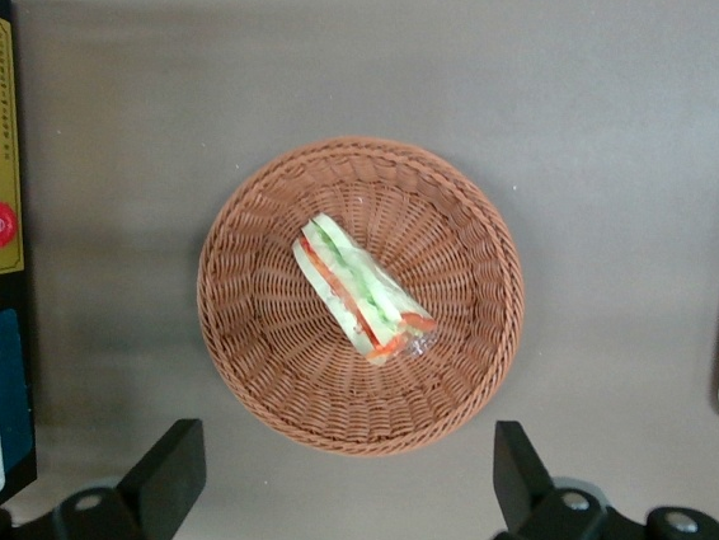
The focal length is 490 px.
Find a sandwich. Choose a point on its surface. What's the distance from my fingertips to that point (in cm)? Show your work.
Where the fingertips would meet: at (353, 427), depth ≈ 16.3 cm
Sandwich: at (362, 291), depth ≈ 38.8 cm
Ahead = object depth - fingertip depth = 38.8 - 16.3 = 22.5 cm
Right of the fingertips ≈ -0.9 cm
Down from the fingertips ≈ -3.5 cm
Straight-line distance = √(ahead² + right² + down²) = √(22.5² + (-0.9)² + (-3.5)²) = 22.8 cm
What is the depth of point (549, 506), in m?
0.103
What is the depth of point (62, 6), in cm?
46.0
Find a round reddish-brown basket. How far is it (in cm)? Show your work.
Pixel: (259, 378)
Edges: (197, 296), (524, 296)
Apparent size = 524 - 197 = 327 px
Real size ≈ 29.4 cm
Distance from the camera = focal length · real size / apparent size = 490 · 29.4 / 327 = 44.1 cm
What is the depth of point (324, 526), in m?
0.547
